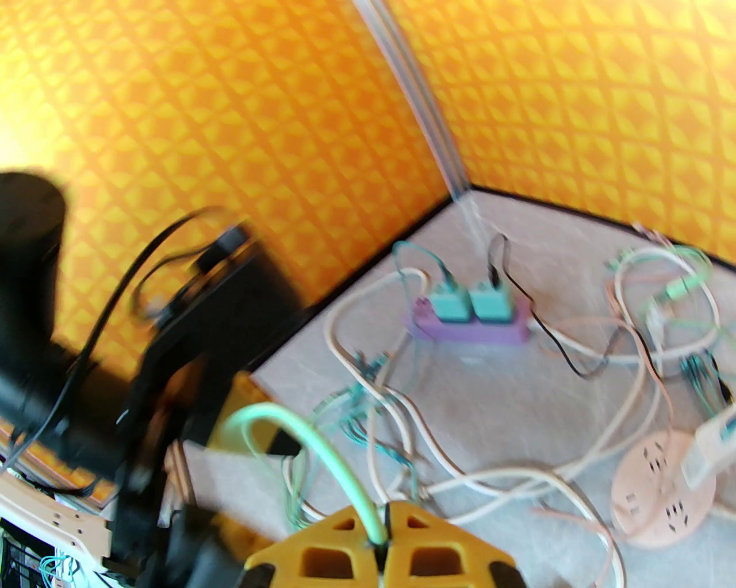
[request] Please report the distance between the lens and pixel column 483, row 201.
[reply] 654 mm
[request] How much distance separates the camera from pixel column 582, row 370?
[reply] 354 mm
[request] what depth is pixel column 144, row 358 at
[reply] 123 mm
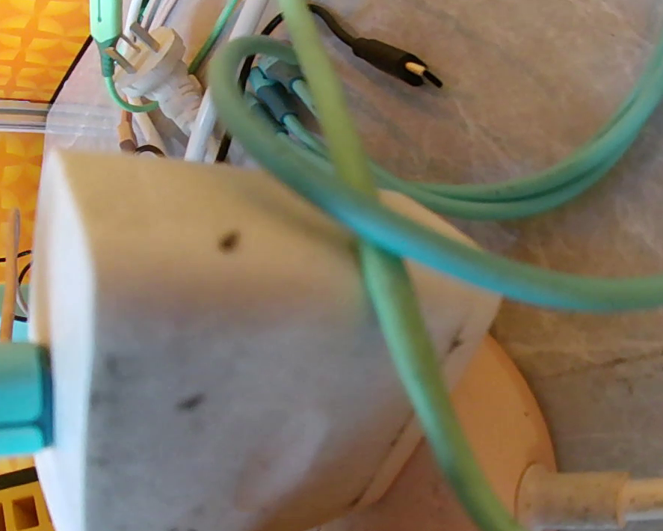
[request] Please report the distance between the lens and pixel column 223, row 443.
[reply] 49 mm
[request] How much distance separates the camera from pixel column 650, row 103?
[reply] 70 mm
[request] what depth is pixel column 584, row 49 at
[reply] 85 mm
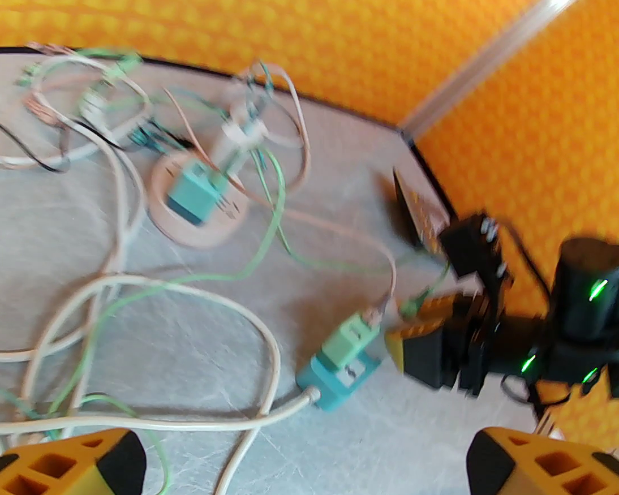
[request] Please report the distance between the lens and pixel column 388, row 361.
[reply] 423 mm
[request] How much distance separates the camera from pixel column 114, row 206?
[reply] 317 mm
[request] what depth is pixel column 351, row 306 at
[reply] 433 mm
